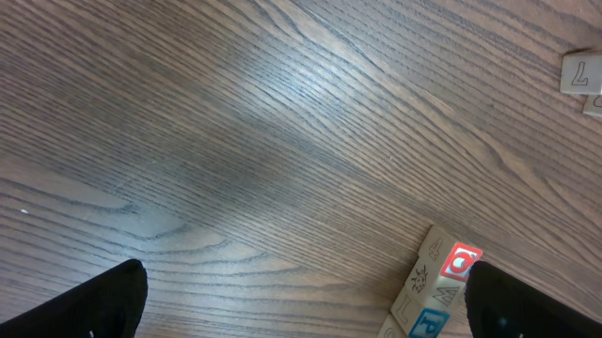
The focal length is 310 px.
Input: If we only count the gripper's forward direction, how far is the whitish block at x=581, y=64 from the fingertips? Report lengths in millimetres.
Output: 170 mm
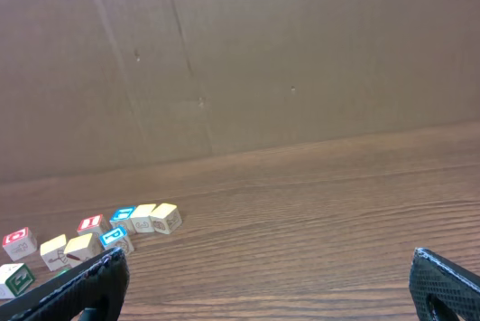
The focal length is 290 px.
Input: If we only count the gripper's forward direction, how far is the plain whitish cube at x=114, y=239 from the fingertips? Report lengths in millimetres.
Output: 230 mm
